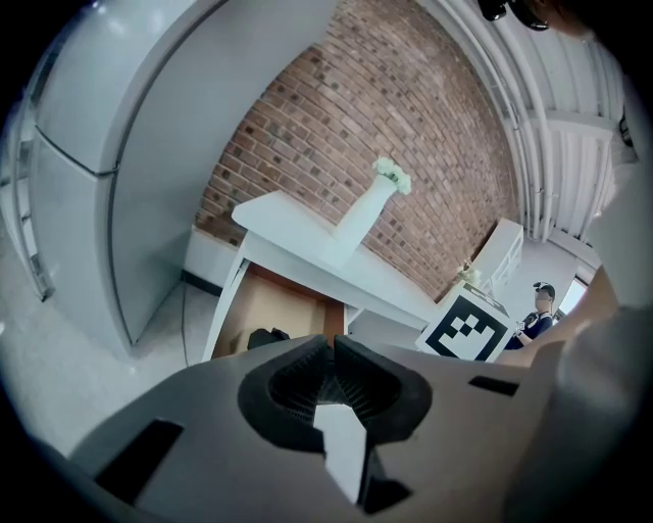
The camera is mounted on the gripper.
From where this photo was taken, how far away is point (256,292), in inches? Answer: 15.1 inches
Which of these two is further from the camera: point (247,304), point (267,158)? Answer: point (267,158)
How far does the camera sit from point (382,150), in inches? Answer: 27.6 inches
